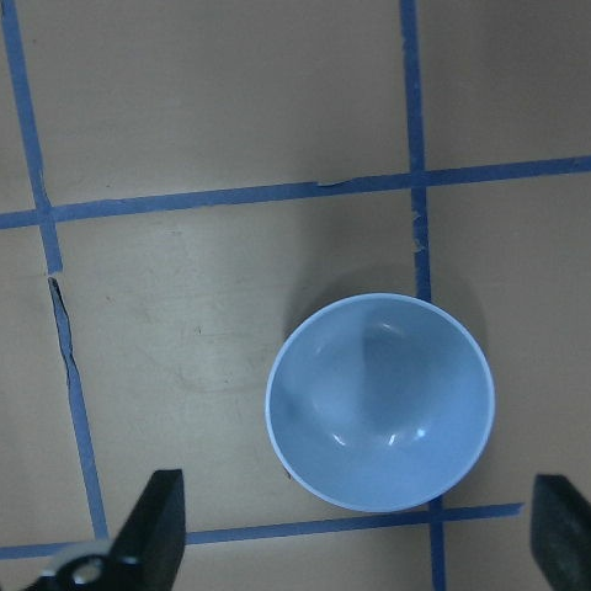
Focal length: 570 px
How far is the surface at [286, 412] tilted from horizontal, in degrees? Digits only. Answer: 65
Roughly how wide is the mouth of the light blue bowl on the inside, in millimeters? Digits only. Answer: 124
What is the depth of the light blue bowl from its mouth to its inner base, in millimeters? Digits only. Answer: 49
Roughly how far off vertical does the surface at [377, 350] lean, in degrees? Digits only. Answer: 88
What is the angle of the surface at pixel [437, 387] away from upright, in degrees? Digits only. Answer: 42
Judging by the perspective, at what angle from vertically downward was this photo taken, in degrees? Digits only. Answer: 12
